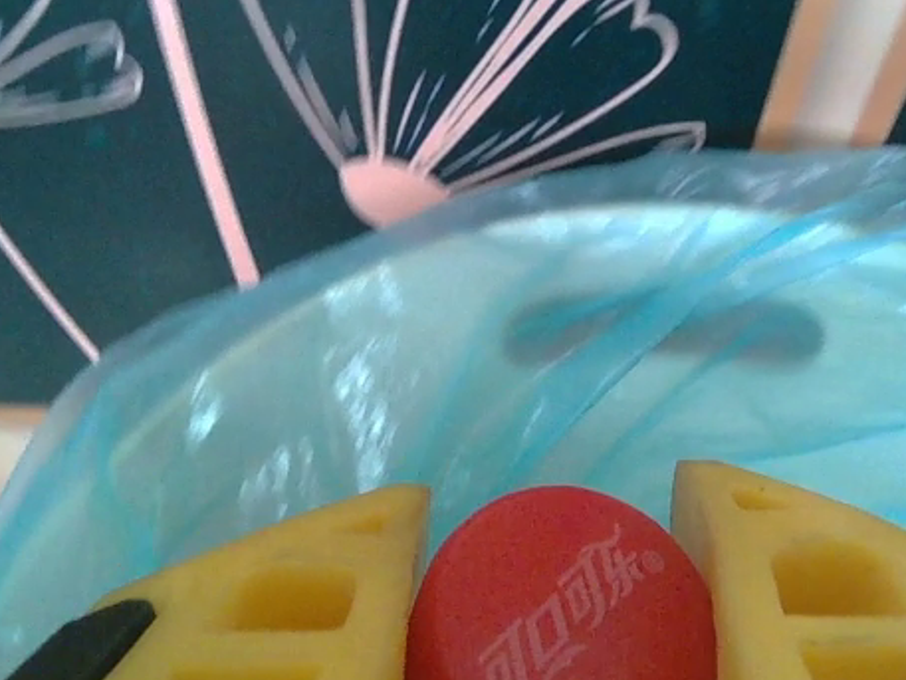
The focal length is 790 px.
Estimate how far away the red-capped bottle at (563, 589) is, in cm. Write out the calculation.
Actual size ~ 2.5 cm
Endpoints: (421, 589), (706, 589)
Size in the image = 706 - 421 = 285 px
Depth = focal length * actual size / size in the image = 790 * 2.5 / 285 = 6.9 cm
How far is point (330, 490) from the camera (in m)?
0.158
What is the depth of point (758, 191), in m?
0.198
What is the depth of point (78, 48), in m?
0.228
